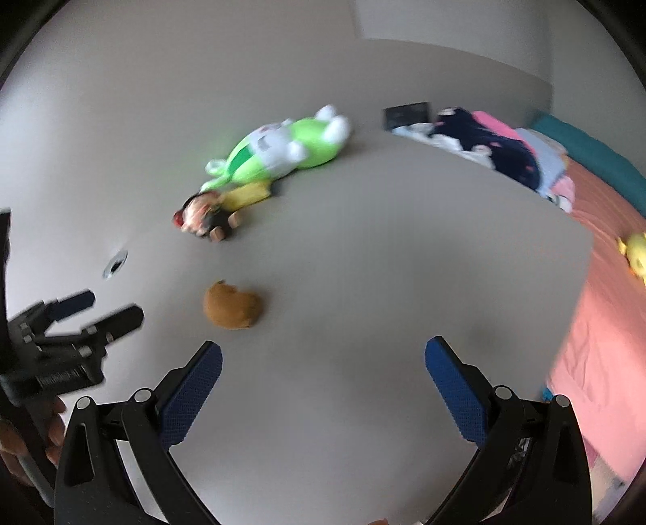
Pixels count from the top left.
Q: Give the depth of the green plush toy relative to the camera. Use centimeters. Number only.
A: 30.0
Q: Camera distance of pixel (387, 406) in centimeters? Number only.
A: 13.5
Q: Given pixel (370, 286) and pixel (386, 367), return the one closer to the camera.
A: pixel (386, 367)
